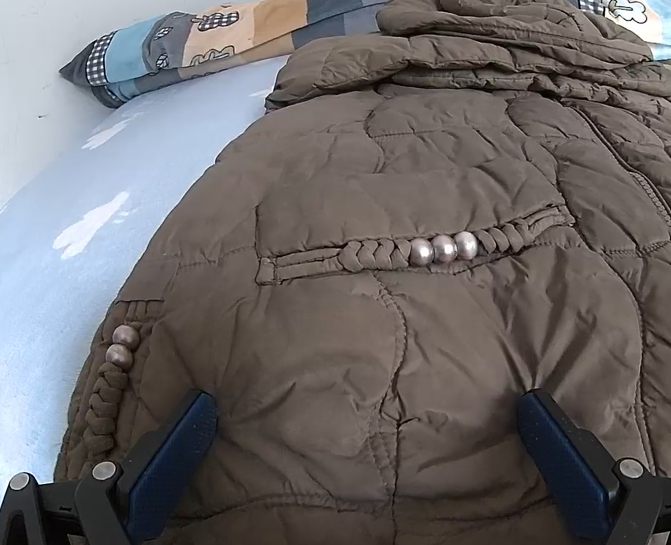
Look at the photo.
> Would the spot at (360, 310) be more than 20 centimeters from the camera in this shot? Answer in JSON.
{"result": false}
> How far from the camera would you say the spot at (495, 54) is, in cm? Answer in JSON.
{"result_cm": 23.0}
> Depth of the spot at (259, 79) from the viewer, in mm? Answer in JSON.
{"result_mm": 524}
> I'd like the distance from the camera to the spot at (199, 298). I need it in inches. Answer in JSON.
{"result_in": 5.1}
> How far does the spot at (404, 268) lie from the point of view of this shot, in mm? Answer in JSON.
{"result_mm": 132}
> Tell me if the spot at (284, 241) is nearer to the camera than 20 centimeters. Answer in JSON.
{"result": true}
